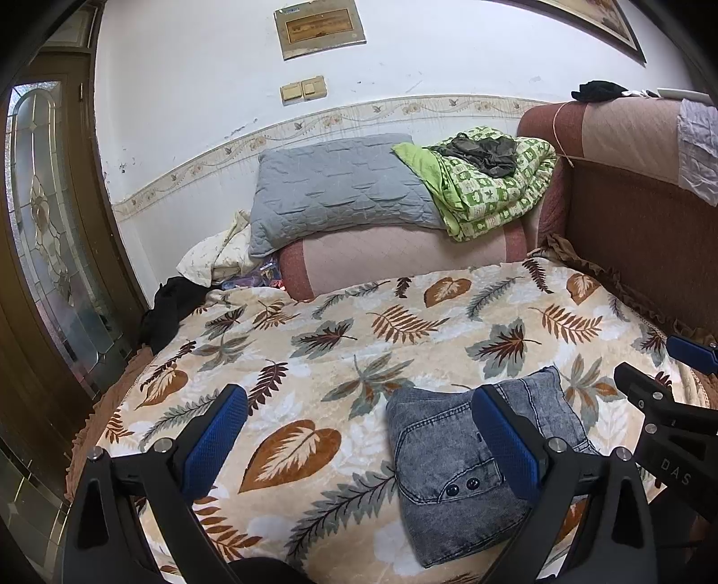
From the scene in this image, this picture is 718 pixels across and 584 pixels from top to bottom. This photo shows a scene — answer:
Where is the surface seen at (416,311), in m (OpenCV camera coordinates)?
(0.137, 0.006, 0.640)

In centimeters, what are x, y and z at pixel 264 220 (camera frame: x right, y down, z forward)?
(-28.7, -26.9, 77.6)

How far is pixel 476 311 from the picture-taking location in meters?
0.588

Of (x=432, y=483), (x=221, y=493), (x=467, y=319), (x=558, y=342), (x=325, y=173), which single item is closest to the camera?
(x=432, y=483)

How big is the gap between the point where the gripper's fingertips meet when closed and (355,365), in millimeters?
397

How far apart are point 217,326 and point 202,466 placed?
2.496 feet

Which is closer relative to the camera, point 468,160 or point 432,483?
point 432,483

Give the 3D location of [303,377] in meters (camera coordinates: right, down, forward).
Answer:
(-0.106, 0.132, 0.516)

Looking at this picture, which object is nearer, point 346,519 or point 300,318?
point 346,519

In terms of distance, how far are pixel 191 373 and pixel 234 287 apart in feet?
1.220

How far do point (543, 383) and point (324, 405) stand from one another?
0.347 metres

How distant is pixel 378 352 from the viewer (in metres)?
0.540

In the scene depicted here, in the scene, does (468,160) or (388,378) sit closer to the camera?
(388,378)

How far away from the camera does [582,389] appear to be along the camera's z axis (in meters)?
0.321

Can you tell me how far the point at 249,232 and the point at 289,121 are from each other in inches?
18.37

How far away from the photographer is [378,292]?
761 millimetres

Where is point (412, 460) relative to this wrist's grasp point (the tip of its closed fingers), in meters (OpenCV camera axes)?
(0.064, 0.142, 0.154)

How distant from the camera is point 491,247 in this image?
0.767 m

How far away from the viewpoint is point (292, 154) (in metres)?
0.837

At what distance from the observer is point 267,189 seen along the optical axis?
2.631ft

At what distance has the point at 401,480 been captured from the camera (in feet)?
0.907

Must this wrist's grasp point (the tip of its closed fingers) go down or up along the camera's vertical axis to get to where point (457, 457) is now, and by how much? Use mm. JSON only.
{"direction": "down", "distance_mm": 133}

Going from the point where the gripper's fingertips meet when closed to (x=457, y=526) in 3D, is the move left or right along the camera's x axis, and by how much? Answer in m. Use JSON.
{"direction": "right", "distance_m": 0.101}

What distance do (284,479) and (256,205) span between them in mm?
773

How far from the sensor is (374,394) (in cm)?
44.8

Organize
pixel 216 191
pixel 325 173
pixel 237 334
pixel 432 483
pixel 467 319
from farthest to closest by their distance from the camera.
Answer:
1. pixel 216 191
2. pixel 325 173
3. pixel 237 334
4. pixel 467 319
5. pixel 432 483

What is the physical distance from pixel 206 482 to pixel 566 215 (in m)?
1.064
